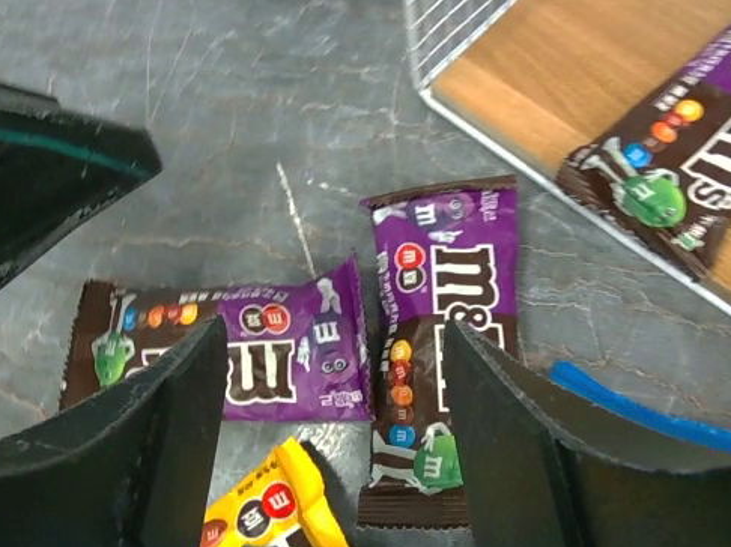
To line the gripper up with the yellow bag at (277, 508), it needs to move 2.1cm to the left.
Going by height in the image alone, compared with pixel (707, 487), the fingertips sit higher.
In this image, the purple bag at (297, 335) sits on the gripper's left.
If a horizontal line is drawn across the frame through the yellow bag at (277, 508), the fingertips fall above it.
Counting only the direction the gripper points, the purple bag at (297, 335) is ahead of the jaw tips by 3.8cm.
